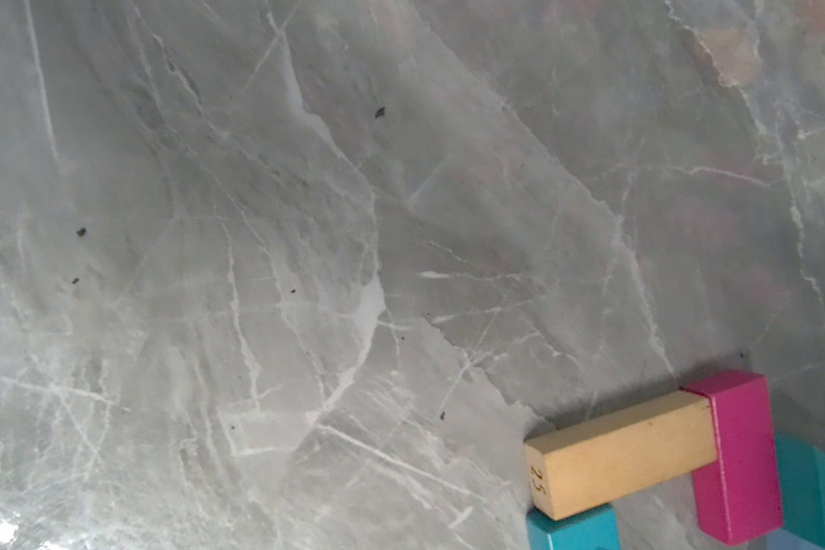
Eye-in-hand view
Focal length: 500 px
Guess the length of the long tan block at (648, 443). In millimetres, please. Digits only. 78
